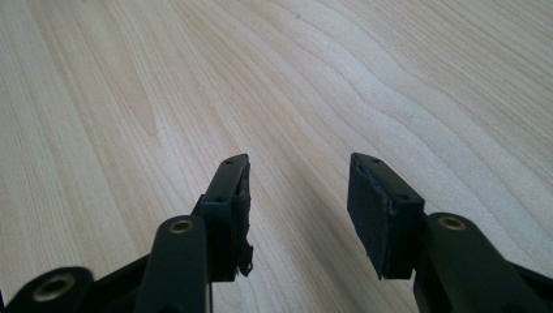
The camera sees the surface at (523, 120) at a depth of 13.3 cm.
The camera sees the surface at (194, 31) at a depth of 18.6 cm.
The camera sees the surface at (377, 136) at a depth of 14.4 cm.
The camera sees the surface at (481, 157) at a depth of 13.2 cm.
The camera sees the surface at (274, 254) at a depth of 13.7 cm.
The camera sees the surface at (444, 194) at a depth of 13.0 cm.
